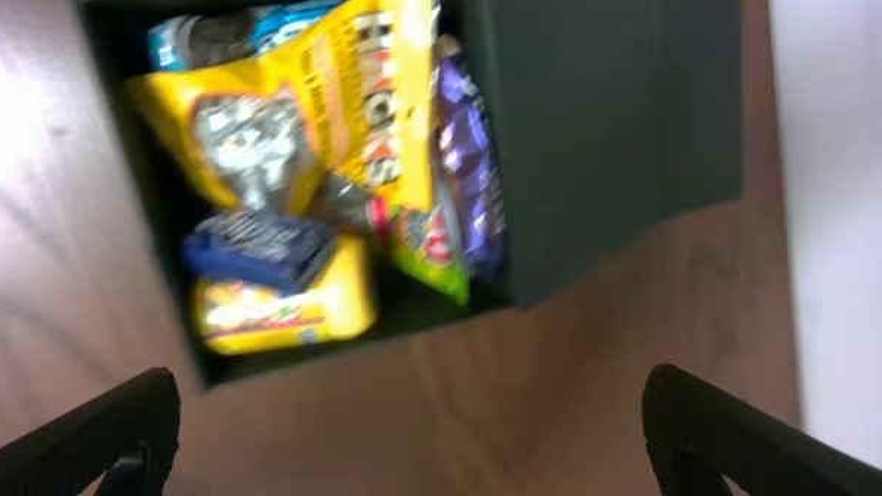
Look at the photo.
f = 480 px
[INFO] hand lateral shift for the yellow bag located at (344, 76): Left by 30 millimeters.
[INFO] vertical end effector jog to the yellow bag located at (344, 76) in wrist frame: Up by 41 millimeters.
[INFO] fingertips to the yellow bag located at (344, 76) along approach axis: 168 millimeters.
